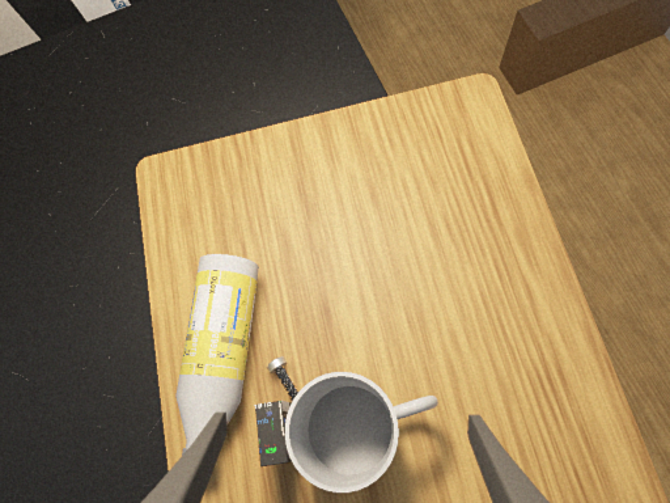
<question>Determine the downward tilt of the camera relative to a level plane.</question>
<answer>71°</answer>
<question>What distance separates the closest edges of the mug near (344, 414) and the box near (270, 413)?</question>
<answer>0.8 centimetres</answer>
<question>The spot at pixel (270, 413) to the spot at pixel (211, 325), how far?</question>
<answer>9.3 centimetres</answer>
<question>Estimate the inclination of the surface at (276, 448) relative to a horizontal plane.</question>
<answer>0°</answer>
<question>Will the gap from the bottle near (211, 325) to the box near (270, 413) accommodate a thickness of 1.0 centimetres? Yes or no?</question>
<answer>yes</answer>
